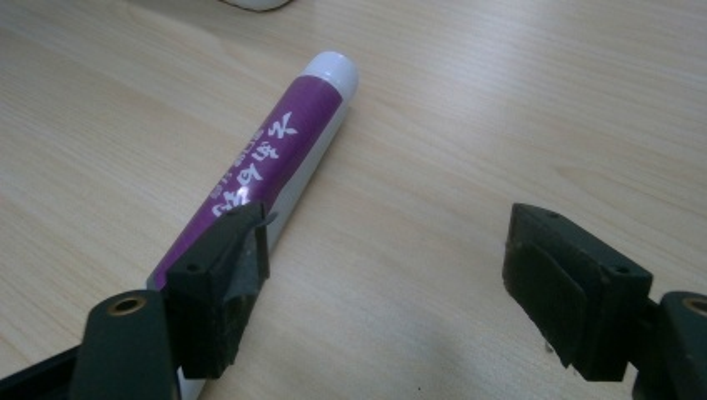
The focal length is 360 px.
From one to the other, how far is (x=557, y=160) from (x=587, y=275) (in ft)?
0.438

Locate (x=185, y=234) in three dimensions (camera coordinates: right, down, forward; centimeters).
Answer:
(-5.2, 1.1, 11.2)

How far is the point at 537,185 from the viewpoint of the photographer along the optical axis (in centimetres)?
17.3

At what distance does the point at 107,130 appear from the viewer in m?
0.185

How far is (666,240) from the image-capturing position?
158 millimetres

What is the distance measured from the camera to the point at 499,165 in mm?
180

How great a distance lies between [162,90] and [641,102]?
0.910ft

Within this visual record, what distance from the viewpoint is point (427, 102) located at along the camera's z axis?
20.5 centimetres

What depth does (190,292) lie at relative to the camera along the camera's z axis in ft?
0.206

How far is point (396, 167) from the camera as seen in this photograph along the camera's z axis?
0.177 m

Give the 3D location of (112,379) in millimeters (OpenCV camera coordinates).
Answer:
(-31, 23, 47)

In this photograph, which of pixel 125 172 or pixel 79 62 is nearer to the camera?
pixel 125 172

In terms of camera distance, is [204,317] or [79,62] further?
[79,62]

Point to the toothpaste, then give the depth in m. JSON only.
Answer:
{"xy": [267, 165], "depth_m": 0.136}

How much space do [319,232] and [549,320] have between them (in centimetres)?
9.6

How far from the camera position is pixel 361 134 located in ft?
0.620

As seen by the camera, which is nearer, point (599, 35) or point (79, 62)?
point (79, 62)

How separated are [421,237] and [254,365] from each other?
0.267ft
